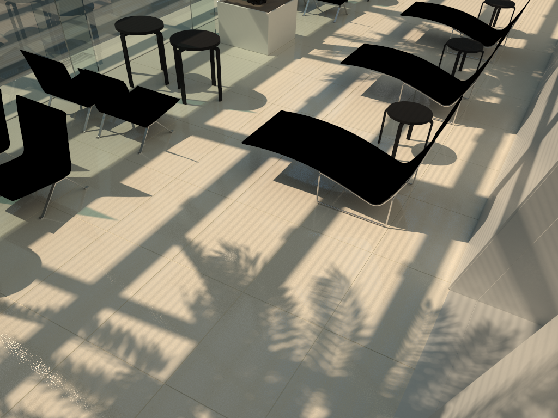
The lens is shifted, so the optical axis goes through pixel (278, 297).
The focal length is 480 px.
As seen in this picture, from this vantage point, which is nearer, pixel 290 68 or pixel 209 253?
pixel 209 253

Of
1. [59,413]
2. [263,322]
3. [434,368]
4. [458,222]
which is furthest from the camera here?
[458,222]

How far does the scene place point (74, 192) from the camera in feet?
17.3

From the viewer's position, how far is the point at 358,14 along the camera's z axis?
31.9ft

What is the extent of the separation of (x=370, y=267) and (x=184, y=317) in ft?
6.06

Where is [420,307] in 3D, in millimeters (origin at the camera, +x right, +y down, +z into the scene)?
(1288, 95, 4311)

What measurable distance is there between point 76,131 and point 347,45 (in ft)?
16.9

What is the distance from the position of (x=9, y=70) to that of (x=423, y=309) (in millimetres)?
5873

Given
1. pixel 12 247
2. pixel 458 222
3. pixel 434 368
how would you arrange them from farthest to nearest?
pixel 458 222 > pixel 12 247 > pixel 434 368

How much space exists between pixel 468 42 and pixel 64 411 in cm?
776

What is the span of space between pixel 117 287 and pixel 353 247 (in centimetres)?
232

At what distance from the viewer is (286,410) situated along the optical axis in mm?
3555

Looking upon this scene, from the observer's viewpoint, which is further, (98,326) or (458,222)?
(458,222)

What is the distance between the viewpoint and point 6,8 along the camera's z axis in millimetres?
5730

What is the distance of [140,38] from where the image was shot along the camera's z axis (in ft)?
25.4

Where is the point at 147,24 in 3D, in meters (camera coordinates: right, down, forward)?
(-1.86, -3.88, 6.74)

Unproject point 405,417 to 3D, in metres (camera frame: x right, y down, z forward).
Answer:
(0.94, 0.90, 3.56)

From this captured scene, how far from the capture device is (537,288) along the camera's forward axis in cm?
401

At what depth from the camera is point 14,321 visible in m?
4.02

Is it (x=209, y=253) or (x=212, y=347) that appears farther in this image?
(x=209, y=253)

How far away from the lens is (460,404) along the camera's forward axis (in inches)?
88.5

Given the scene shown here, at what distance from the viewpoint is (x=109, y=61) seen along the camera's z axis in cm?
737

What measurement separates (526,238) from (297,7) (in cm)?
839
